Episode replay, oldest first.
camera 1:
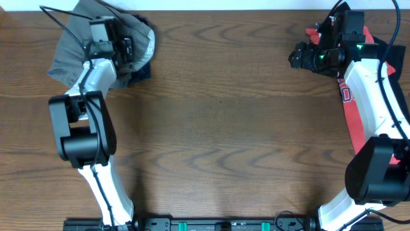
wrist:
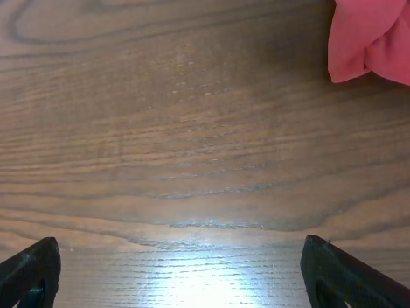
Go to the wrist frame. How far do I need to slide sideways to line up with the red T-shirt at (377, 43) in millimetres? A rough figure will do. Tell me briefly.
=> Best guess: 134 millimetres right.
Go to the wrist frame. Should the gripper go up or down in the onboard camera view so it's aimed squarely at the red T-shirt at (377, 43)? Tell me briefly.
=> Should be up.
